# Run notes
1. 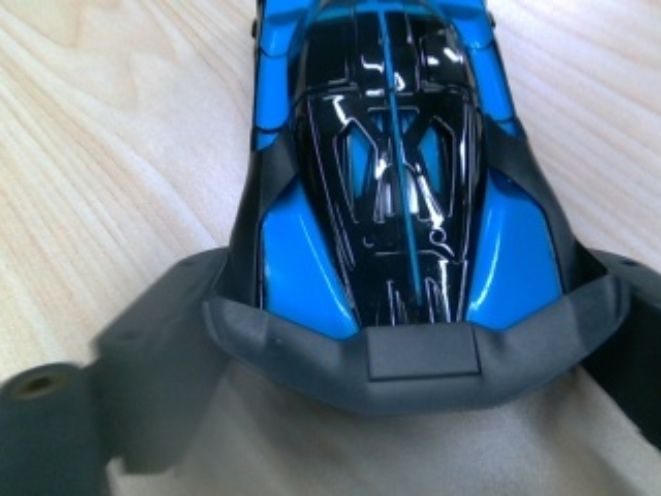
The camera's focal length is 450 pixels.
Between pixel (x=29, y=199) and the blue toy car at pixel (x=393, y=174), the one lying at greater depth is pixel (x=29, y=199).
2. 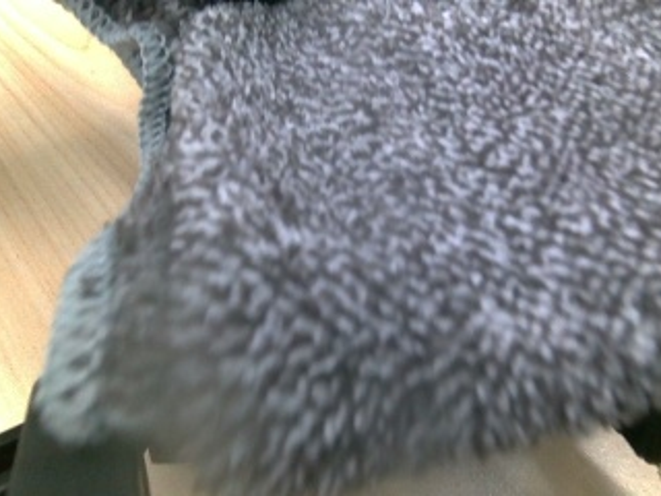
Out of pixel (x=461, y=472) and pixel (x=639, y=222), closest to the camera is pixel (x=639, y=222).
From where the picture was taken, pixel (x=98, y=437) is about 5 centimeters away.
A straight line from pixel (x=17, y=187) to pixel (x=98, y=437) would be 11 centimeters long.
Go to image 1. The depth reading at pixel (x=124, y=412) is 6 centimeters.
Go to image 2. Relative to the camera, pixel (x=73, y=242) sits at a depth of 12 centimeters.
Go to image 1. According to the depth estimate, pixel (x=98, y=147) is 14 centimeters from the camera.
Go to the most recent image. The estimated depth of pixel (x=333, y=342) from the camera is 4 centimeters.
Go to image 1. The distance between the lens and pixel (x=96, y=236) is 12 centimeters.
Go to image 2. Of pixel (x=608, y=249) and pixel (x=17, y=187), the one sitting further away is pixel (x=17, y=187).
